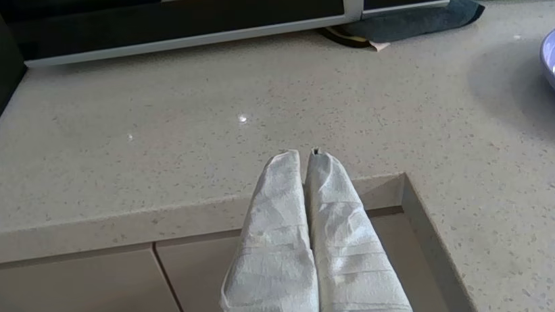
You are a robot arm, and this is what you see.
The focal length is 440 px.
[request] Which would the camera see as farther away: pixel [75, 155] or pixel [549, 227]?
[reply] pixel [75, 155]
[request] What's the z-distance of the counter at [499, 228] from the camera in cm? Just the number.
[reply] 31.0
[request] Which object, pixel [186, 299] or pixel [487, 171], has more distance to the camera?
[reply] pixel [186, 299]
